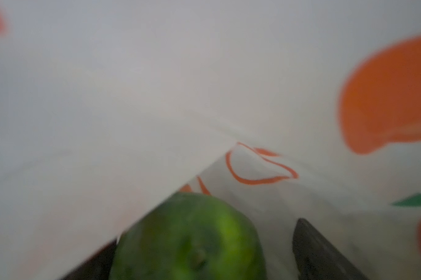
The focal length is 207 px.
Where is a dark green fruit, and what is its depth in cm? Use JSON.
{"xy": [189, 248], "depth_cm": 7.3}
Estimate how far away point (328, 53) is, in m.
0.120
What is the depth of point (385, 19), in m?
0.112
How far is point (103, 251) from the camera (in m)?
0.082
